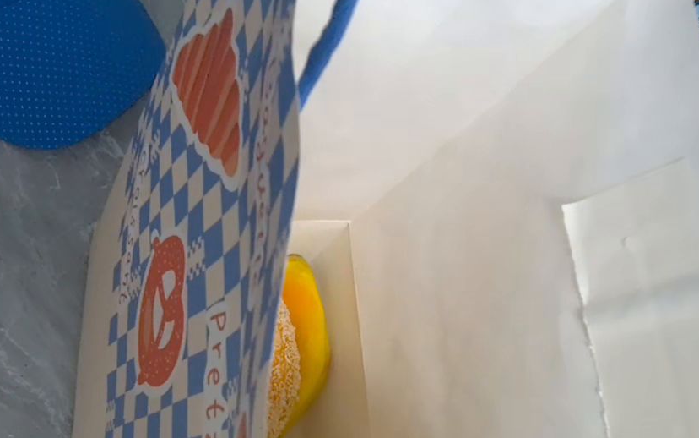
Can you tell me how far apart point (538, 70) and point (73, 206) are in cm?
28.0

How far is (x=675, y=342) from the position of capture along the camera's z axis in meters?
0.183

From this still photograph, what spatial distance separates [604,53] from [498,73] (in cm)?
3.7

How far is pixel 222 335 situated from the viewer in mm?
121

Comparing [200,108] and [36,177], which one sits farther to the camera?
[36,177]

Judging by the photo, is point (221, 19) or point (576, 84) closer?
point (221, 19)

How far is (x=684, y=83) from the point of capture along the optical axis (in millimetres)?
202

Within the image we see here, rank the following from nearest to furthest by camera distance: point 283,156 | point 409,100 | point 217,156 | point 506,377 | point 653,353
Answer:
point 283,156
point 217,156
point 653,353
point 506,377
point 409,100

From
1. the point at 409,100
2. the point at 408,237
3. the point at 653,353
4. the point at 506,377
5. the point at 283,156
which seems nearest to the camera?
the point at 283,156

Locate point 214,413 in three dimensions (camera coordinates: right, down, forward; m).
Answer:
(-0.031, 0.041, 0.120)

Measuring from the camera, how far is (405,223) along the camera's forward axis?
11.59 inches

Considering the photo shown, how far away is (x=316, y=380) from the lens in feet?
1.027

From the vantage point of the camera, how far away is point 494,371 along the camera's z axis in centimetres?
23.1

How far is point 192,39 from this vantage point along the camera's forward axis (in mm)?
162

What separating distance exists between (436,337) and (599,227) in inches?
3.30

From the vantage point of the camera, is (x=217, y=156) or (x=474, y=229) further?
(x=474, y=229)

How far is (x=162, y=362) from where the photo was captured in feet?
0.516

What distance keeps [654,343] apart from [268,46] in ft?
0.485

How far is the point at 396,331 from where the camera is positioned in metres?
0.285

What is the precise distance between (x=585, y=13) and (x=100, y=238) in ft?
0.827

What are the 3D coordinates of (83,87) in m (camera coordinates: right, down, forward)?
(-0.178, -0.080, 0.371)

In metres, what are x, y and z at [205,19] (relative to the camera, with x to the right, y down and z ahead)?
(-0.039, -0.047, 0.153)
